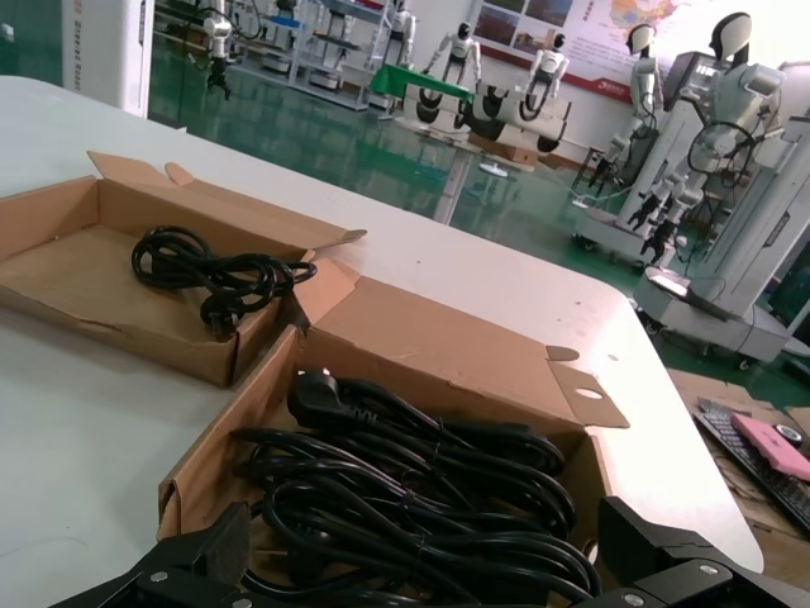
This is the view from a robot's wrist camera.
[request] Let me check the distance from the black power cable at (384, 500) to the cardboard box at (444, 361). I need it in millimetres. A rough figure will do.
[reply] Looks like 164 mm.
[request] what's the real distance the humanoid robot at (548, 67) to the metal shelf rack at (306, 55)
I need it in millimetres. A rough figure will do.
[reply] Around 2091 mm, point to point.
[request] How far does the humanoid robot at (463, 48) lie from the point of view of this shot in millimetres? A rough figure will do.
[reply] That's 4054 mm.
